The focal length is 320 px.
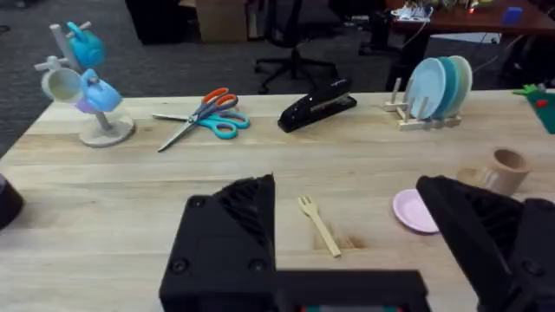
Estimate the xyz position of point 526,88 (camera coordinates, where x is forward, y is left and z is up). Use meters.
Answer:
(0.724, -0.577, 0.161)

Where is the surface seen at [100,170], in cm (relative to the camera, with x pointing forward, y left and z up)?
(54.6, 30.2, -1.9)

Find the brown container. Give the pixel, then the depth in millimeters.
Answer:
[505, 169], 459 millimeters

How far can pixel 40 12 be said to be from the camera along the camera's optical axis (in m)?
3.722

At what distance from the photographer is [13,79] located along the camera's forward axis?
2.519 metres

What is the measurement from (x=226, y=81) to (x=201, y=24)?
0.881 metres

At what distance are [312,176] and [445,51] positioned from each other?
114.62 inches

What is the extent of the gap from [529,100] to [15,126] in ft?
8.674

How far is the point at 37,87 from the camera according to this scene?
95.93 inches

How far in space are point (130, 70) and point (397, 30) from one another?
7.136 ft

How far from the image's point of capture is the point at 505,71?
253.6cm

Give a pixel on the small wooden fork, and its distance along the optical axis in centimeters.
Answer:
(320, 226), 45.6 centimeters

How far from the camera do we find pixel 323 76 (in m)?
2.510

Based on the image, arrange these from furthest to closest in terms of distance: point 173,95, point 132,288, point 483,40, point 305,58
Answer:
point 483,40 > point 305,58 > point 173,95 > point 132,288

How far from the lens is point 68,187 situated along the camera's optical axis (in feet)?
1.698

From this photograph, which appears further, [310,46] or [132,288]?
[310,46]

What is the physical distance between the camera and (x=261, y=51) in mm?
2915

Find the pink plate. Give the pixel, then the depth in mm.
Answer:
[412,211], 472 mm

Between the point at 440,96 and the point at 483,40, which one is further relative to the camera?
the point at 483,40

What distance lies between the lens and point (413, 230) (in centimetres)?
45.2
